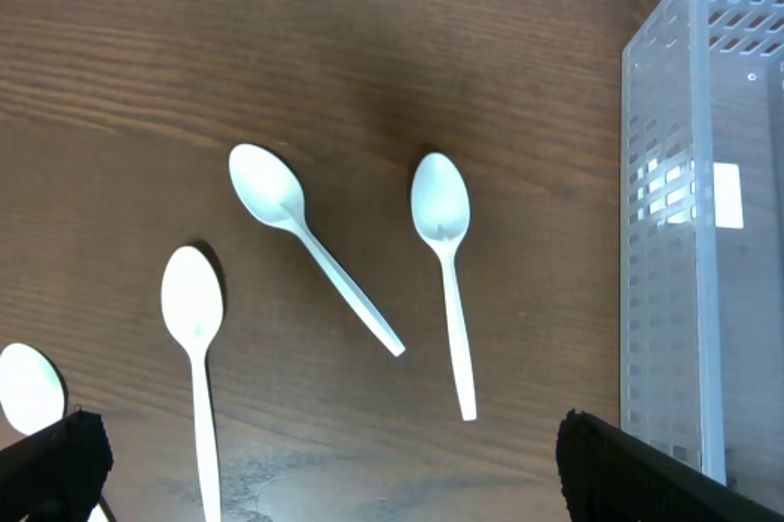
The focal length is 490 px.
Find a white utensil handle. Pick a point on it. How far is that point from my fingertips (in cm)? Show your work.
Where the fingertips would meet: pixel (321, 439), depth ≈ 9.5 cm
White utensil handle: pixel (354, 296), depth ≈ 31.0 cm
Ahead = object depth - fingertip depth = 31.0 - 9.5 = 21.5 cm
Right of the fingertips ≈ 1.9 cm
Down from the fingertips ≈ -1.6 cm
Total distance = sqrt(ahead^2 + right^2 + down^2) = sqrt(21.5^2 + 1.9^2 + (-1.6)^2) = 21.6 cm
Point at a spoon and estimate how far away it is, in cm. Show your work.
Position in the image: (439, 194)
Edges: (432, 153), (470, 420)
Size in the image = sqrt((470 - 432)^2 + (420 - 153)^2) = 270 px
Real size ≈ 17.0 cm
Distance = focal length * real size / size in the image = 490 * 17.0 / 270 = 30.9 cm
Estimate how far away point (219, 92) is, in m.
0.342
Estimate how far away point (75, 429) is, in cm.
8.6
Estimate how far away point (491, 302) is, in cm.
31.1
